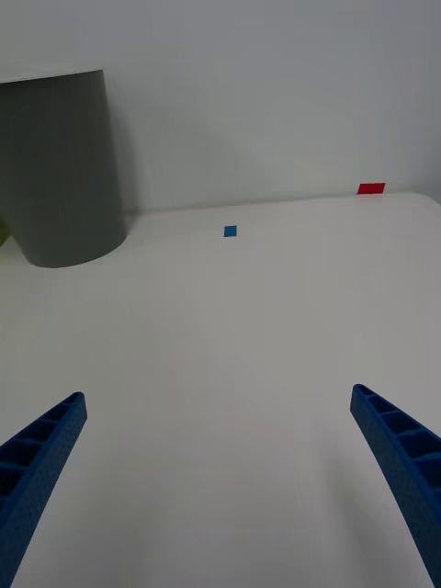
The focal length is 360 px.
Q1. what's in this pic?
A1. A mostly empty white surface seen between two blue gripper fingers, with a dark gray container at the left and small blue and red marks toward the back.

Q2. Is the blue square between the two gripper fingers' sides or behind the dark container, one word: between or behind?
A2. Between

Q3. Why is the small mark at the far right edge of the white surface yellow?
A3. It isn't yellow, that mark is red.

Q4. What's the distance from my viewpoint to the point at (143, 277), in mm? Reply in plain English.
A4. Roughly 488mm from the viewpoint.

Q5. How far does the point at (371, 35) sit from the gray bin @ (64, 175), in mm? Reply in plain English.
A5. It's about 453mm.

